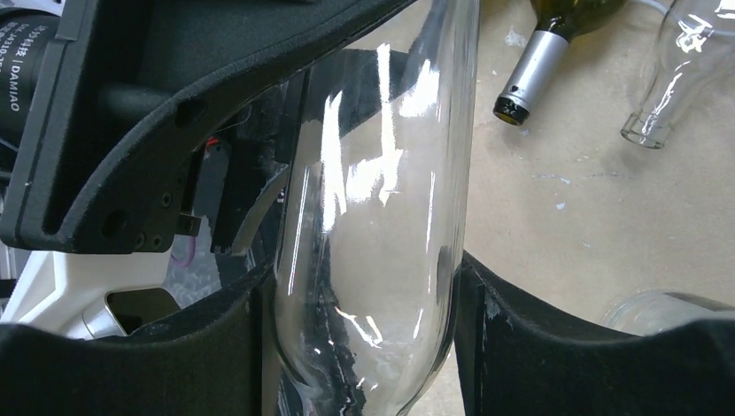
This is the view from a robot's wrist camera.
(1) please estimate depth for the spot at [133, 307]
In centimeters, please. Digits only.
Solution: 13.5
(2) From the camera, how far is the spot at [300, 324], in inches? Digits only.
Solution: 4.3
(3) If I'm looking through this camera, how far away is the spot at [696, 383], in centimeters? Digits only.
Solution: 3.5
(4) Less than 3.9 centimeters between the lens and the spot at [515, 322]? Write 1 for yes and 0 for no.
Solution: 0
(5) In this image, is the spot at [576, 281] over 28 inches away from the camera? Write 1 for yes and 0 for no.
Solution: 0
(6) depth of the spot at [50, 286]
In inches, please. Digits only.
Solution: 4.5
